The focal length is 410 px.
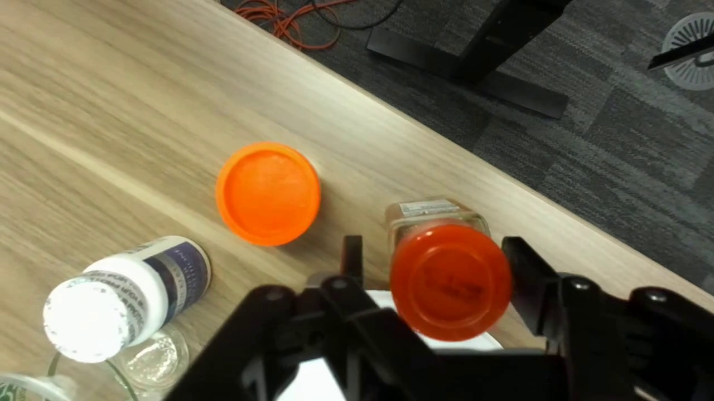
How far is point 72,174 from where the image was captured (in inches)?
10.31

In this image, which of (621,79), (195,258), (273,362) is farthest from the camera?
(621,79)

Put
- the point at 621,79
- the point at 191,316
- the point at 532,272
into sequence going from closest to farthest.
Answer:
the point at 532,272
the point at 191,316
the point at 621,79

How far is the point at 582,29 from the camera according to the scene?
1250mm

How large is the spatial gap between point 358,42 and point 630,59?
0.832 m

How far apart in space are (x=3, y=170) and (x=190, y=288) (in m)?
0.154

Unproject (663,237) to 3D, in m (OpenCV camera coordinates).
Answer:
(0.965, 0.111, 1.298)

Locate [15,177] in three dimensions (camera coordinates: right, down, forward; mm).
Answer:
(-221, -16, 264)

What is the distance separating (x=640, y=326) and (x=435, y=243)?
0.202 ft

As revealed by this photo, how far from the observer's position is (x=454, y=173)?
24.8cm

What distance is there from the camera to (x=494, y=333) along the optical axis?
0.843 ft

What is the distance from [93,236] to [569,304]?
0.911 feet

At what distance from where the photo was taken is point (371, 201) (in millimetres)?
253

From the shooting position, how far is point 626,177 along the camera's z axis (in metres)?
1.286

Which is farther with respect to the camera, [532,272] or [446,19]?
[446,19]

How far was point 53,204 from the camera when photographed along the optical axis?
0.869 ft

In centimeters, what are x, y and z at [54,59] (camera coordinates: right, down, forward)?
(-18.9, -8.9, 25.5)

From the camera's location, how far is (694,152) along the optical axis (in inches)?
49.93

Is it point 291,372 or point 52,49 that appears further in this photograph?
point 52,49

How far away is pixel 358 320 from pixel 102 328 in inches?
5.66

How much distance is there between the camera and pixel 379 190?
252mm

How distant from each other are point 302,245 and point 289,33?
120.0cm

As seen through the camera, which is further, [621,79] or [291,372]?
[621,79]
